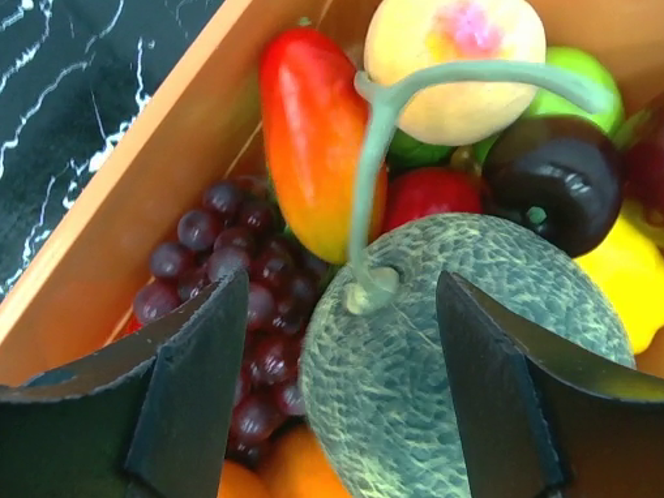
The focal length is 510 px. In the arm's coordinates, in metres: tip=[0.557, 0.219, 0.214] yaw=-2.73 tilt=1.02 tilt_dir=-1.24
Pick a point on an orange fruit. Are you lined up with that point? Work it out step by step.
Orange fruit: pixel (308, 492)
Where the gripper would land if lowered vertically: (318, 283)
Offset right in the image ≈ -0.004 m
Offset up in the image ≈ -0.096 m
Image right, in the arm's axes = (cos(yaw), sin(yaw)) = (cos(-2.73), sin(-2.73)) = (-0.916, -0.400)
Image up, in the arm's axes = (-sin(yaw), cos(yaw)) = (0.400, -0.916)
Move = offset right × image right + offset up × image up = -0.004 × (-0.916, -0.400) + (-0.096) × (0.400, -0.916) = (-0.035, 0.090) m
Goal = tip + move = (0.557, 0.219) + (-0.035, 0.090) = (0.522, 0.309) m
Length of the move = √((-0.035)² + 0.090²) = 0.097 m
Lined up (within 0.02 m)? 0.097 ≥ 0.02, so no
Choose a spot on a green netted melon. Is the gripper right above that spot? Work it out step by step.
Green netted melon: pixel (375, 385)
Where the gripper would land if lowered vertically: (318, 283)
Offset right in the image ≈ 0.011 m
Offset up in the image ≈ -0.031 m
Image right, in the arm's axes = (cos(yaw), sin(yaw)) = (cos(-2.73), sin(-2.73)) = (-0.916, -0.400)
Image up, in the arm's axes = (-sin(yaw), cos(yaw)) = (0.400, -0.916)
Move = offset right × image right + offset up × image up = 0.011 × (-0.916, -0.400) + (-0.031) × (0.400, -0.916) = (-0.022, 0.024) m
Goal = tip + move = (0.557, 0.219) + (-0.022, 0.024) = (0.535, 0.243) m
Length of the move = √((-0.022)² + 0.024²) = 0.033 m
Lined up (within 0.02 m)? 0.033 ≥ 0.02, so no
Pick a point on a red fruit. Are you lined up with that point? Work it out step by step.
Red fruit: pixel (424, 192)
Where the gripper would land if lowered vertically: (318, 283)
Offset right in the image ≈ 0.054 m
Offset up in the image ≈ 0.045 m
Image right, in the arm's axes = (cos(yaw), sin(yaw)) = (cos(-2.73), sin(-2.73)) = (-0.916, -0.400)
Image up, in the arm's axes = (-sin(yaw), cos(yaw)) = (0.400, -0.916)
Move = offset right × image right + offset up × image up = 0.054 × (-0.916, -0.400) + 0.045 × (0.400, -0.916) = (-0.031, -0.063) m
Goal = tip + move = (0.557, 0.219) + (-0.031, -0.063) = (0.526, 0.156) m
Length of the move = √((-0.031)² + (-0.063)²) = 0.070 m
Lined up (within 0.02 m)? 0.070 ≥ 0.02, so no
